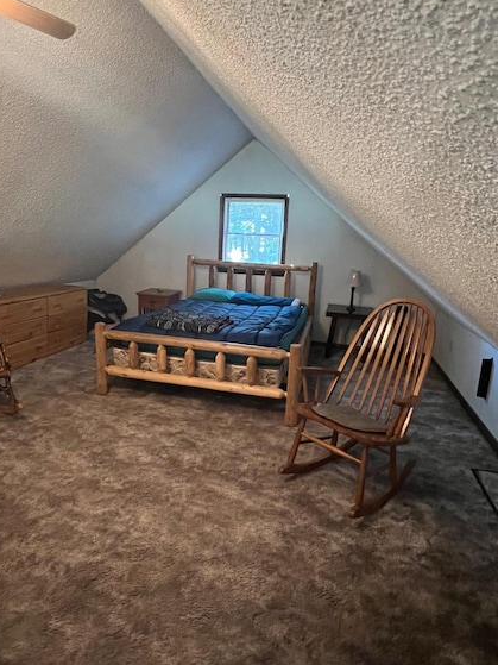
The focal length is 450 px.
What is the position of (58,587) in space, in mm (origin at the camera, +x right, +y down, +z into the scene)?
(-743, 987, 1741)

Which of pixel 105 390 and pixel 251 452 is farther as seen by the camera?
pixel 105 390

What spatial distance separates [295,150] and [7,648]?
2265 mm

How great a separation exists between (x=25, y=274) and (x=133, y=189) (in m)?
1.47

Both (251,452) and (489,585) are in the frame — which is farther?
(251,452)

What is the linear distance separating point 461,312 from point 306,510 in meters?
1.29

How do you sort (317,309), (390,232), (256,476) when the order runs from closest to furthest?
(390,232), (256,476), (317,309)

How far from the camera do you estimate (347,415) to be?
2.50 m

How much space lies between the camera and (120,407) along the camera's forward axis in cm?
344

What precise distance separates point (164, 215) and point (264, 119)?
3.76m

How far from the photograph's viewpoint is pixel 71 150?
3149 millimetres

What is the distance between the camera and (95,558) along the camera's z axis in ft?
6.23

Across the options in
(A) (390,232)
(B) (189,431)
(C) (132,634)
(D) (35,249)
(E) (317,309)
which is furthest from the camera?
(E) (317,309)

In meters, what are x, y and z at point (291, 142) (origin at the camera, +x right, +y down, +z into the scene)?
(0.18, -0.83, 1.92)

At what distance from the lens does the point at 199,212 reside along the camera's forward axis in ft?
18.4

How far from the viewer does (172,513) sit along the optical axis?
7.29 ft

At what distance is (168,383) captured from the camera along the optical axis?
3727 mm

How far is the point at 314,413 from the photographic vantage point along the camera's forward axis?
8.13 ft

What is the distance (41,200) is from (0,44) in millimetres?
1475

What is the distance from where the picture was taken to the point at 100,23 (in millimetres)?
2315

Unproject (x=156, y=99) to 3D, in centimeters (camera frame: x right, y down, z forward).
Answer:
(-69, -172, 320)

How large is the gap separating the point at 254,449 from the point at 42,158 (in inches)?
97.1

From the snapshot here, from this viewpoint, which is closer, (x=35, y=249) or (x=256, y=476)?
(x=256, y=476)
